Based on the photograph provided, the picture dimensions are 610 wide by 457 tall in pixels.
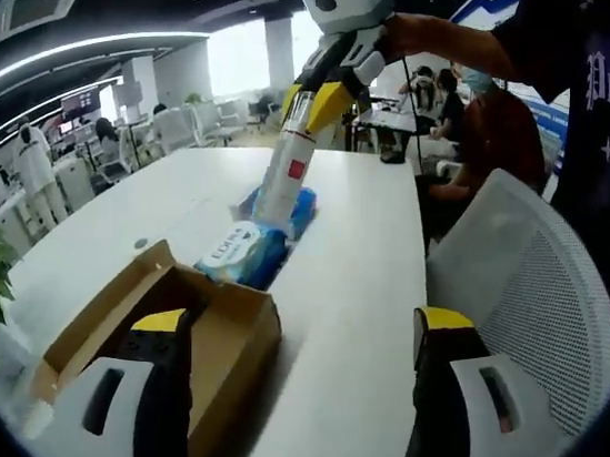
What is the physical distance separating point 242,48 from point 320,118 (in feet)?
18.934

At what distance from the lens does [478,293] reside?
0.783 ft

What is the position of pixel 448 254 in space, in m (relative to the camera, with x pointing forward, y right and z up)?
(0.340, 0.240, -0.048)

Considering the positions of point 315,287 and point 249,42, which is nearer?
point 315,287

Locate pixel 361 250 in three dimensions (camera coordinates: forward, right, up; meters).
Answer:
(0.429, 0.105, -0.041)

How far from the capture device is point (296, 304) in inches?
13.36

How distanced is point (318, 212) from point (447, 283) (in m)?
0.322

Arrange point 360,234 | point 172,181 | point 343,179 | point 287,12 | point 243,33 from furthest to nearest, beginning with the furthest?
point 243,33
point 287,12
point 172,181
point 343,179
point 360,234

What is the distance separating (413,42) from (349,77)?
0.419 feet

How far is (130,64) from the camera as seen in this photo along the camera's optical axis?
11.991 feet

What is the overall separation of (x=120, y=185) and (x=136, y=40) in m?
5.300

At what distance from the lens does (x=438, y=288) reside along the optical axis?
331mm

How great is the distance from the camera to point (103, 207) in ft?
2.049

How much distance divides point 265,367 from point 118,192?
91.1 cm

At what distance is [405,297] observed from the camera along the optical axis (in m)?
0.331

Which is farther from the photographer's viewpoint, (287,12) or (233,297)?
(287,12)

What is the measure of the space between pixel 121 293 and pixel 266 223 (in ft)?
1.115

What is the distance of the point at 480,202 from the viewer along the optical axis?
28.9cm

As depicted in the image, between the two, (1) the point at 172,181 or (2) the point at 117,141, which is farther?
(2) the point at 117,141

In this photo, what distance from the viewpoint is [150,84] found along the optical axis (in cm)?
444.1

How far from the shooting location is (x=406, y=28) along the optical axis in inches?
6.69

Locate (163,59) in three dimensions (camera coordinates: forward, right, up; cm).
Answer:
(437.6, -394.5, 464.9)

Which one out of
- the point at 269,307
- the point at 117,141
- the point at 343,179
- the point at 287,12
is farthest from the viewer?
the point at 287,12
